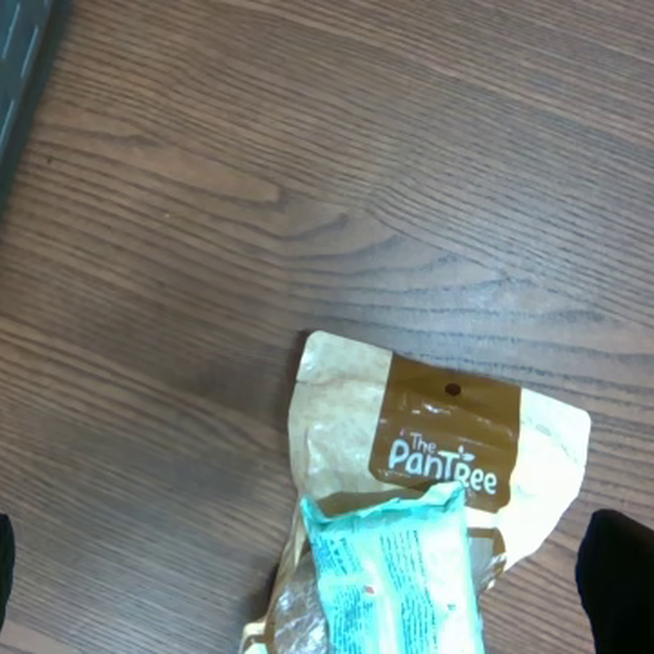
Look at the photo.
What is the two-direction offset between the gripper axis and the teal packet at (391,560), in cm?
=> 5 cm right, then 14 cm down
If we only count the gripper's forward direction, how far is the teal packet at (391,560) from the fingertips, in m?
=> 0.12 m
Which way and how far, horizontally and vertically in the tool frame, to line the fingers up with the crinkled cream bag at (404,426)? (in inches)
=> 2 in right, then 4 in down
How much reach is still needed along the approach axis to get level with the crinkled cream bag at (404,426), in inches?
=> 6 in
